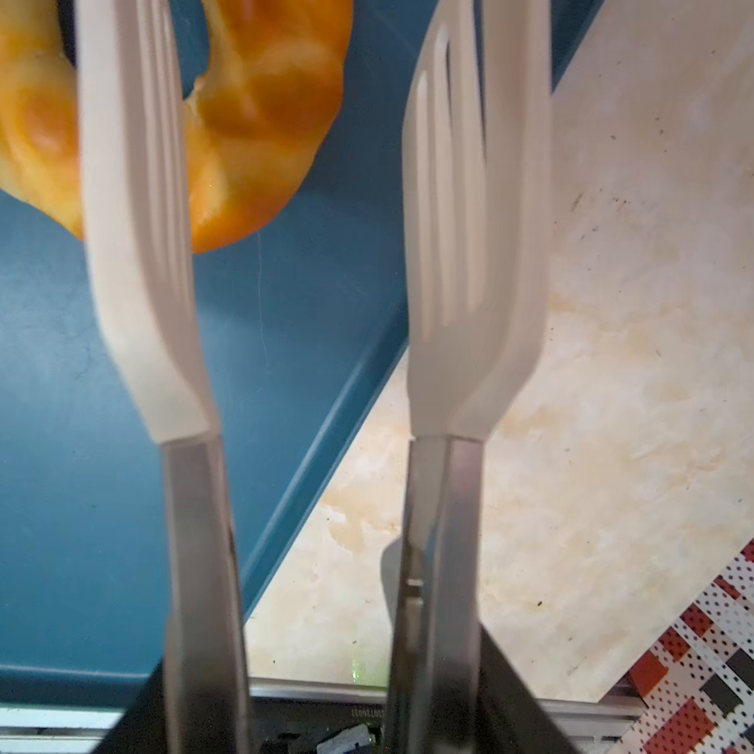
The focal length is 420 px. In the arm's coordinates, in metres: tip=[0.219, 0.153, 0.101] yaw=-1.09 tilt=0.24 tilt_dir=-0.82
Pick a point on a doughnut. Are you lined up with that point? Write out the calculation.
Doughnut: at (8, 110)
Where the gripper would land: (270, 414)
Error right in the image ≈ -0.057 m
Error up in the image ≈ 0.095 m
Image right, in the arm's axes = (cos(yaw), sin(yaw)) = (cos(-1.09), sin(-1.09)) = (0.462, -0.887)
Image up, in the arm's axes = (-sin(yaw), cos(yaw)) = (0.887, 0.462)
Move = error right × image right + error up × image up = -0.057 × (0.462, -0.887) + 0.095 × (0.887, 0.462) = (0.058, 0.094) m
Goal = tip + move = (0.219, 0.153) + (0.058, 0.094) = (0.277, 0.247) m
Distance to move = √(0.058² + 0.094²) = 0.110 m
Lined up (within 0.02 m)? 0.110 ≥ 0.02, so no
